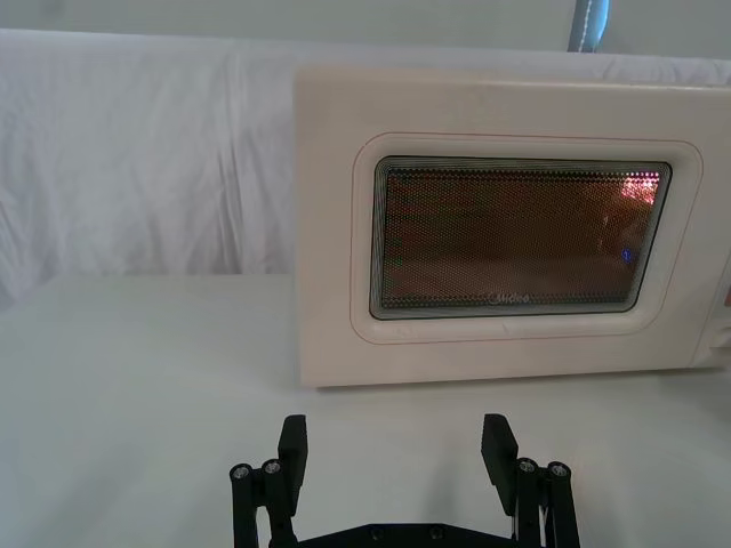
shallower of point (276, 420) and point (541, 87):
point (541, 87)
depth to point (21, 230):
64.0 centimetres
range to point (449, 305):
36.1 centimetres
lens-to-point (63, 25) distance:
77.0 centimetres
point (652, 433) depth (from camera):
35.0 centimetres
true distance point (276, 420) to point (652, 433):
29.4 centimetres
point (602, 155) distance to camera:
32.1 centimetres
